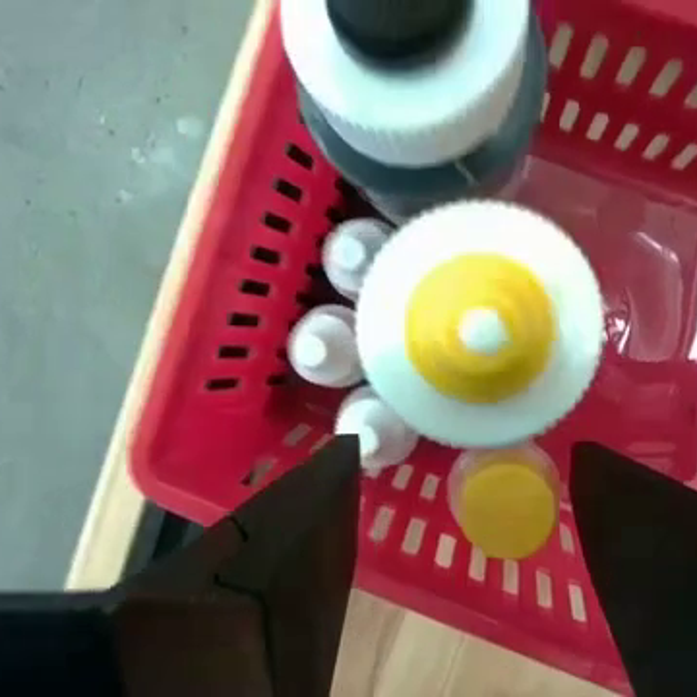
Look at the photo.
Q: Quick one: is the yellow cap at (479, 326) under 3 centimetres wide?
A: yes
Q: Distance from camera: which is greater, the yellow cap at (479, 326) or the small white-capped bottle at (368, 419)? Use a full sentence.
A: Between the yellow cap at (479, 326) and the small white-capped bottle at (368, 419), the greater distance from the camera belongs to the small white-capped bottle.
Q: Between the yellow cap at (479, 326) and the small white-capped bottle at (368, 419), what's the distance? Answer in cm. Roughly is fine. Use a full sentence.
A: The segment joining the yellow cap at (479, 326) and the small white-capped bottle at (368, 419) has a length of 7 centimetres.
